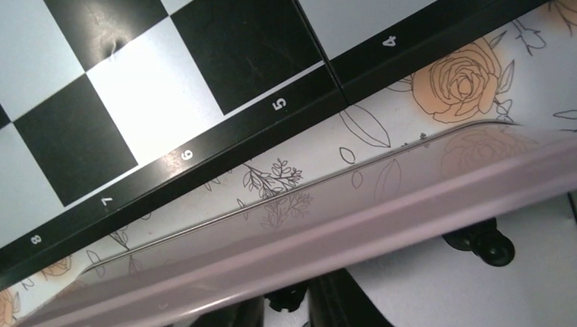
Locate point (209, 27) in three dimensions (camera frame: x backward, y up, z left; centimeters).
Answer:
(-8.9, 3.8, 2.2)

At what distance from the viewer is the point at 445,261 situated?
106mm

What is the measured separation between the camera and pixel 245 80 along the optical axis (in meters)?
0.09

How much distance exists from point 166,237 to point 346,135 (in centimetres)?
7.5

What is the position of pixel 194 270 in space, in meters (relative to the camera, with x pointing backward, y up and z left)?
(-0.082, -0.027, 0.024)

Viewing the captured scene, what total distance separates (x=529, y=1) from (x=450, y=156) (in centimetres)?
4.3

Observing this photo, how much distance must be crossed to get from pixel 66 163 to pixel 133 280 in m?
0.04

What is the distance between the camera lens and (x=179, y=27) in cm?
9.0

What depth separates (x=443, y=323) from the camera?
0.362 feet

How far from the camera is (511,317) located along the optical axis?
0.11m

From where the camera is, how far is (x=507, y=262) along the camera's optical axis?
0.08 metres

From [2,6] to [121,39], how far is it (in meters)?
0.04

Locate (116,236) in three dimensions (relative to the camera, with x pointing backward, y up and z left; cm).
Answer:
(-12.4, -2.8, 6.6)

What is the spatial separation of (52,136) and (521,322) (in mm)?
163

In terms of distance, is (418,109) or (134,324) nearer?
(134,324)

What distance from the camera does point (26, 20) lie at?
0.10m

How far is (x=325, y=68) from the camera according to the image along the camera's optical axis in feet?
0.29

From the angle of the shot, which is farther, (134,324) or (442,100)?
(442,100)

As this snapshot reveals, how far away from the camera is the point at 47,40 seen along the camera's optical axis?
9.6cm

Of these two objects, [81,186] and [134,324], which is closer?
[134,324]

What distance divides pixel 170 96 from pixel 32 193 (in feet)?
0.20
